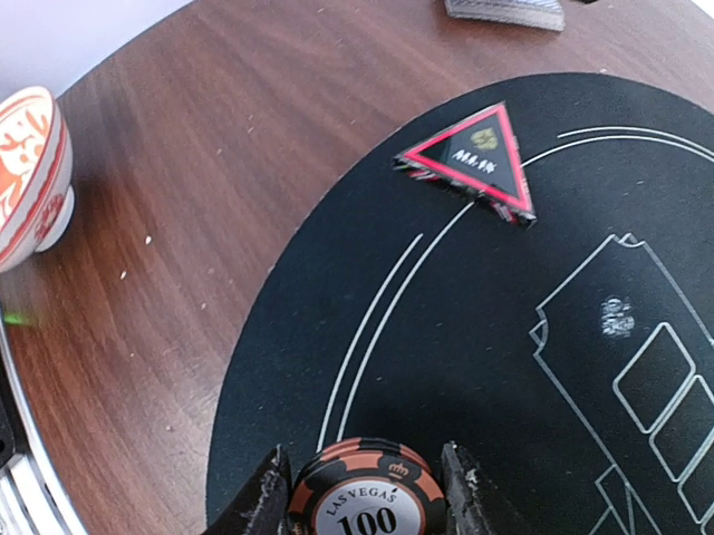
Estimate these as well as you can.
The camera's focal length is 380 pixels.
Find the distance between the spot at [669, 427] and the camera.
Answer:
0.125 metres
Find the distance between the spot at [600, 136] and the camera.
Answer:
0.176 metres
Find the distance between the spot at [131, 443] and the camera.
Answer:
0.139 metres
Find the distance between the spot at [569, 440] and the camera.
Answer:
0.129 metres
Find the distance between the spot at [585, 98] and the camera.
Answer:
0.186 metres
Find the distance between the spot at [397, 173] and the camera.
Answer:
0.172 metres
